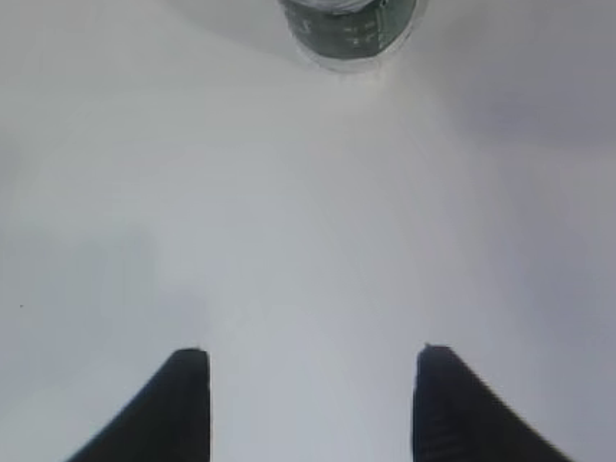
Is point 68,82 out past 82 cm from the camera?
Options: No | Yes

No

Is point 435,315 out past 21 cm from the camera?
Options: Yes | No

Yes

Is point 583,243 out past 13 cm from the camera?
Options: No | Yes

Yes

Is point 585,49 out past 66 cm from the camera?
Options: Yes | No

No

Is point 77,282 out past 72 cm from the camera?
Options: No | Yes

No

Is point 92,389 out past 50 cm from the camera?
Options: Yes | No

No

